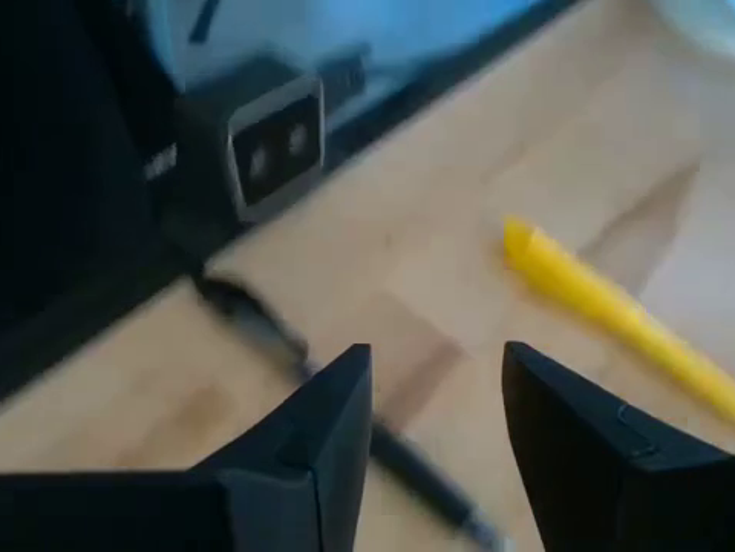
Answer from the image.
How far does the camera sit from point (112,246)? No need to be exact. Around 19 cm.
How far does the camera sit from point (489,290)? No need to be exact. Around 20 cm.
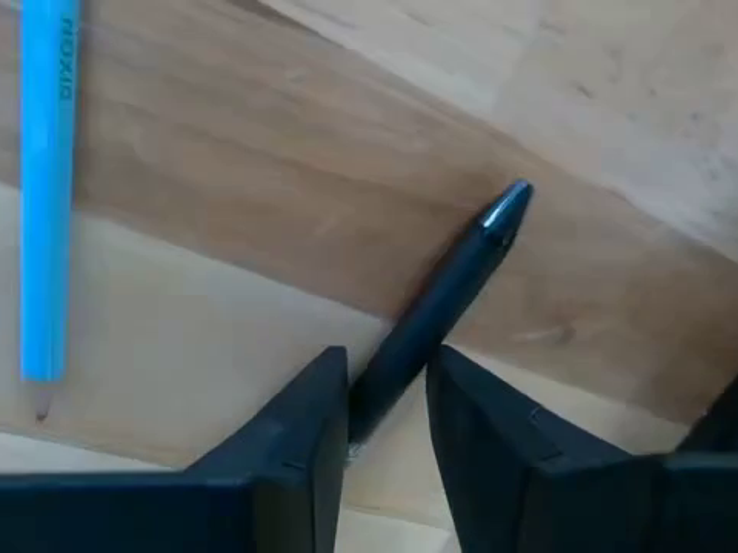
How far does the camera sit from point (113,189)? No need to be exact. Around 9 cm.
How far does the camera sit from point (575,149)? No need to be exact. Around 11 cm.
